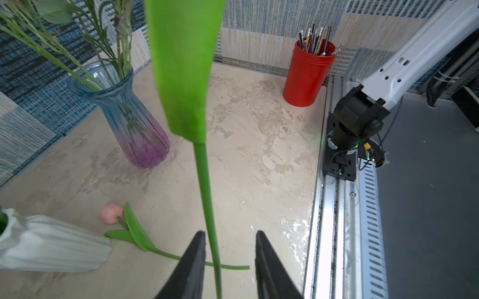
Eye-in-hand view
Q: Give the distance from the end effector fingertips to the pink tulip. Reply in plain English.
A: 0.356 m in a straight line.
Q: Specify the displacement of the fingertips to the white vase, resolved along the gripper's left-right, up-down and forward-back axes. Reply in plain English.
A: Approximately 0.239 m to the left, 0.112 m down and 0.074 m forward.
